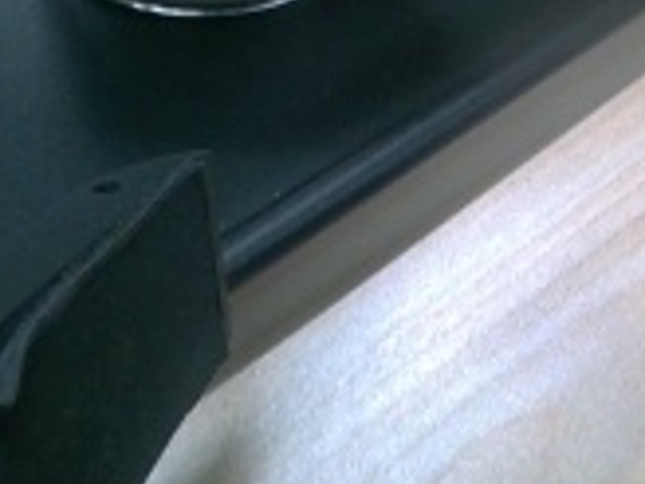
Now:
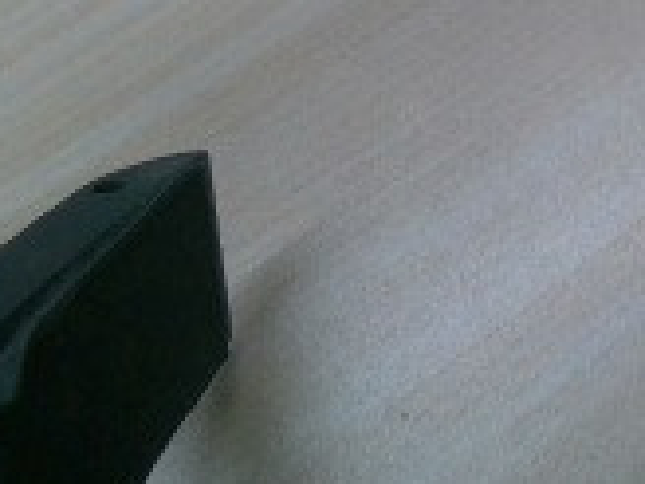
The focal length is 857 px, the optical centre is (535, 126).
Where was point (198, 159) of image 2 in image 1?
on the gripper
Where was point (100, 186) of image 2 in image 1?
on the gripper
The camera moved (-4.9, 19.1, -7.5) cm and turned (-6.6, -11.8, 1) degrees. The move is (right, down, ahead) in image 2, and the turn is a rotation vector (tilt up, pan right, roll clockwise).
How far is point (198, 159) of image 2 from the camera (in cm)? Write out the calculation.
Match in image 1: it moves with the camera, so can't triangulate
Depth by eye ≈ 8.4 cm
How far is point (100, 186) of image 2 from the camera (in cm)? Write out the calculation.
Match in image 1: it moves with the camera, so can't triangulate
Depth by eye ≈ 7.8 cm
